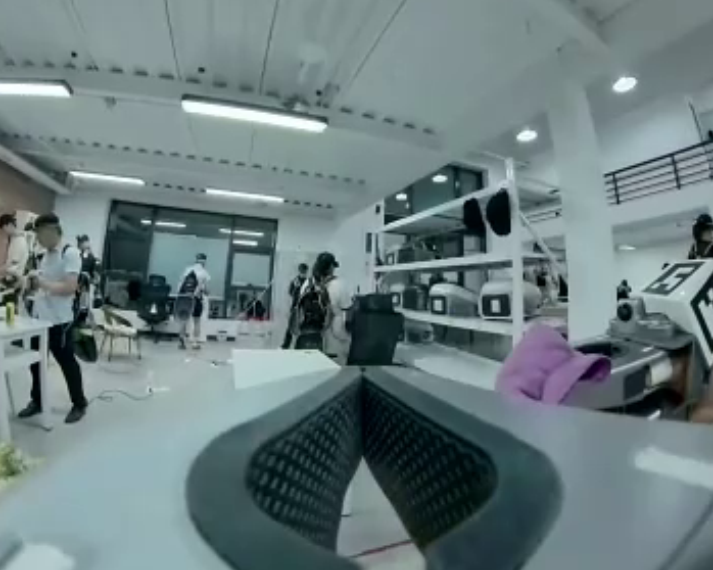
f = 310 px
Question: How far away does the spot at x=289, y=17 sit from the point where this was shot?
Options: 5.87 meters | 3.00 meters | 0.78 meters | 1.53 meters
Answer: 1.53 meters

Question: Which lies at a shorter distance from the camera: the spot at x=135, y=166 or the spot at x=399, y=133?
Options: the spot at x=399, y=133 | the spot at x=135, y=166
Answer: the spot at x=399, y=133

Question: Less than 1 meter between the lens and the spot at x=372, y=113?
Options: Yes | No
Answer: No

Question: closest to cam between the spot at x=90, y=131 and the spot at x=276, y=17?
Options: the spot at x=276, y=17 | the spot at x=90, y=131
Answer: the spot at x=276, y=17

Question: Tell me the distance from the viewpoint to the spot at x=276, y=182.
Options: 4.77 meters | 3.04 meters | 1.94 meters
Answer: 4.77 meters

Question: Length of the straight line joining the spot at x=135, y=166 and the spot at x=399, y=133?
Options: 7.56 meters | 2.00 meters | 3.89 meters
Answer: 3.89 meters

